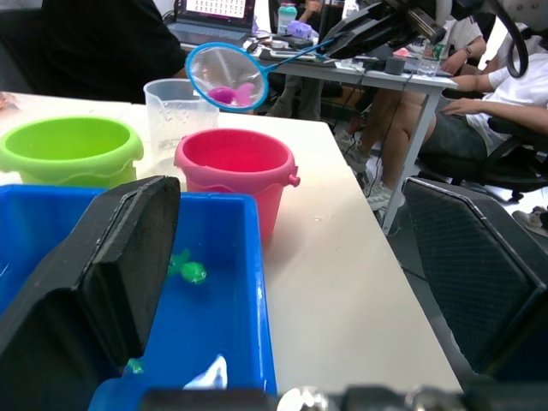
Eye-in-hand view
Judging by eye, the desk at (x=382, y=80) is 46.8 inches from the camera.
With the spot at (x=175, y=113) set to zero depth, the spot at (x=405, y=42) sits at -3.4 inches.
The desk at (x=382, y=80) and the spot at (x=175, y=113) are 39.0 inches apart.
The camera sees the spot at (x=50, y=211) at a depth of 11.0 inches.
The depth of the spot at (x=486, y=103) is 49.5 inches.
